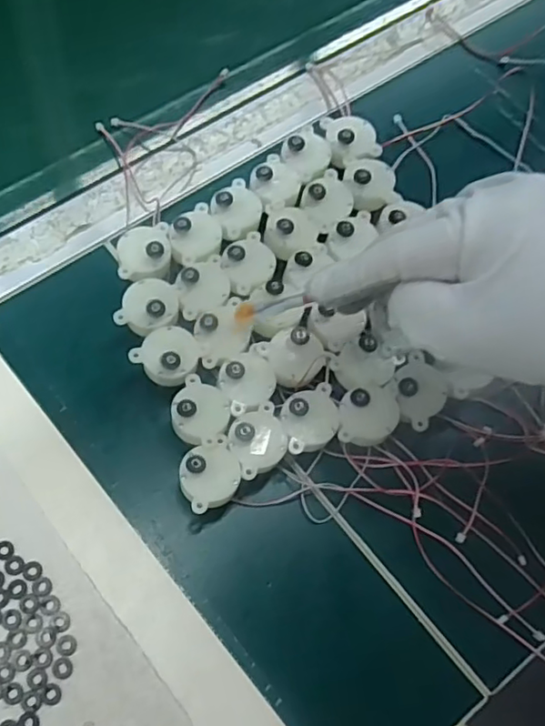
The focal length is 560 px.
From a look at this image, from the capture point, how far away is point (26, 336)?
0.338m

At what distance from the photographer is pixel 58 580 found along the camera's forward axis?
26.9 centimetres

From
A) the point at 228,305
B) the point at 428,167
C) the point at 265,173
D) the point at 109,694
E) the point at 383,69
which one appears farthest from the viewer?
the point at 383,69

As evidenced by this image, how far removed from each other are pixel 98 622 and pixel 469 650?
198 mm

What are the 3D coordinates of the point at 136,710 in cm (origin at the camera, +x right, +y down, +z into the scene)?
(-6.8, 17.3, 24.4)

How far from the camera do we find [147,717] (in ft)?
0.800

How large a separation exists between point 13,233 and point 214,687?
30.3cm

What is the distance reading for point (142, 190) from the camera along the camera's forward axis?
404 millimetres

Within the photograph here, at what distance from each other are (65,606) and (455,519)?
222 millimetres

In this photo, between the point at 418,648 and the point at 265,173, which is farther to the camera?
the point at 265,173

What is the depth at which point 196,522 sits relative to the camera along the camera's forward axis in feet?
0.986

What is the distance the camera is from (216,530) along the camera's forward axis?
0.300m

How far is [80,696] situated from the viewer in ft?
0.798

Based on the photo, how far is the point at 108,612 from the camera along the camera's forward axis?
0.266m

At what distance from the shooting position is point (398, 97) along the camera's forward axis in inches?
18.94

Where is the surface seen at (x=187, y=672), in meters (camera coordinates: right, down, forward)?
(-0.043, 0.159, 0.259)

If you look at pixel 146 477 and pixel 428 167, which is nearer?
pixel 146 477

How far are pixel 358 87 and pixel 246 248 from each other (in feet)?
0.610

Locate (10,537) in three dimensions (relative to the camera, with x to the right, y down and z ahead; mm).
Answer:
(-143, 94, 275)

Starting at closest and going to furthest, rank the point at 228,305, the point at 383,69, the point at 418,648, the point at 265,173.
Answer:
the point at 418,648 → the point at 228,305 → the point at 265,173 → the point at 383,69

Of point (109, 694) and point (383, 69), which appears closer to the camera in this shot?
point (109, 694)

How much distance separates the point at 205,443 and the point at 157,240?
0.132 meters

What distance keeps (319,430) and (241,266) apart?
0.112 metres
